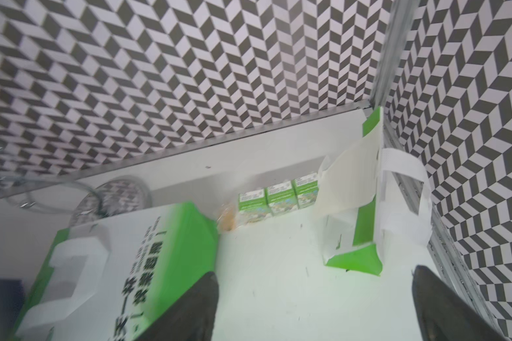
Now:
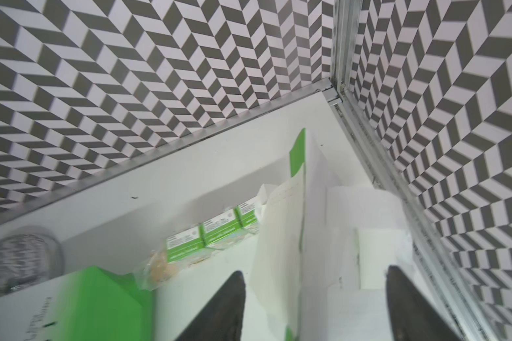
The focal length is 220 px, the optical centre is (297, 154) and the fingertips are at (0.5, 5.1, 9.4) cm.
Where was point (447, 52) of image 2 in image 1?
[468, 84]
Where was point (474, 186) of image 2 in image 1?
[484, 190]
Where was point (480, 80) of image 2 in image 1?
[491, 105]
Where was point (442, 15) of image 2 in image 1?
[466, 59]
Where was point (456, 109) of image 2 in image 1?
[473, 127]
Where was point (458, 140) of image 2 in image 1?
[473, 152]
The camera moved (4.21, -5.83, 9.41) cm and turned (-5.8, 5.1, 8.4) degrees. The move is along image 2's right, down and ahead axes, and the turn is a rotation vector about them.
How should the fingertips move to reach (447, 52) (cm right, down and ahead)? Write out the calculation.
Match in image 1: (468, 84)
Lens distortion: small
Without the rotation = (468, 84) rotated by (5.8, -5.1, -8.4) degrees = (432, 41)
Shift in x = 432 - 447 = -15 px
Pixels from centre = 432 - 297 = 135 px
Depth = (focal length * move right - pixels from centre * move ahead) / shift = (220 * 4.21 - 135 * 9.41) / (-15) = (926.2 - 1270.35) / (-15) = -344.15 / (-15) = 22.9 cm
Right of the camera: about 15.5 cm
Down from the camera: about -10.0 cm
Offset = (right, down, depth) - fingertips = (15.5, -10.0, 22.9) - (0.5, 5.1, 9.4) = (15.0, -15.1, 13.5) cm
Would closing now pinch that exact spot? no
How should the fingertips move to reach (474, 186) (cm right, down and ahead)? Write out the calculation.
Match in image 1: (484, 190)
Lens distortion: small
Without the rotation = (484, 190) rotated by (5.8, -5.1, -8.4) degrees = (453, 142)
Shift in y = 142 - 186 = -44 px
Pixels from centre = 142 - 154 = -12 px
Depth = (focal length * move down - pixels from centre * move ahead) / shift = (220 * (-5.83) - (-12) * 9.41) / (-44) = (-1282.6 - (-112.92)) / (-44) = -1169.68 / (-44) = 26.6 cm
Right of the camera: about 21.2 cm
Down from the camera: about 3.6 cm
Offset = (right, down, depth) - fingertips = (21.2, 3.6, 26.6) - (0.5, 5.1, 9.4) = (20.7, -1.5, 17.2) cm
Would closing now pinch that exact spot? no
